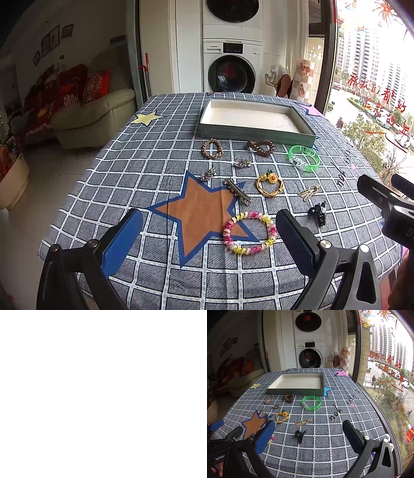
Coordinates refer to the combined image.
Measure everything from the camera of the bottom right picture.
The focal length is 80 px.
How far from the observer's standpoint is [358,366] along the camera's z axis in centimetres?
106.0

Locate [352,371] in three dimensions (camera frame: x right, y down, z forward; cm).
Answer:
(83.4, -51.6, 129.1)

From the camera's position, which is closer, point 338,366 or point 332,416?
point 332,416

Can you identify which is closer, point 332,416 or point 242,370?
point 332,416

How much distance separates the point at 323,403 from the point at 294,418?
0.414 feet

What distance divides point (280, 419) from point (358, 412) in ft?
0.929

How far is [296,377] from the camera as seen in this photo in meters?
0.525

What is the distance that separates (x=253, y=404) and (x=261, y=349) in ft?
4.418

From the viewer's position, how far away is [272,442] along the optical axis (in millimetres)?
189

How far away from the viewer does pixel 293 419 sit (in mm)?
255

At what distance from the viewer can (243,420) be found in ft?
0.800

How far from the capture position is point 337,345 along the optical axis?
128.0 cm

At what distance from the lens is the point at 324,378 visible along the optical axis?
0.495 m

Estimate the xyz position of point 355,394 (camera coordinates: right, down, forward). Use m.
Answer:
(0.228, -0.017, 0.341)

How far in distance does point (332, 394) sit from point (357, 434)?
0.996 feet

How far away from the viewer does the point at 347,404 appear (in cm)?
29.6

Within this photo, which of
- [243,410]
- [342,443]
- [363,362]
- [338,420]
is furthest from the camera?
[363,362]
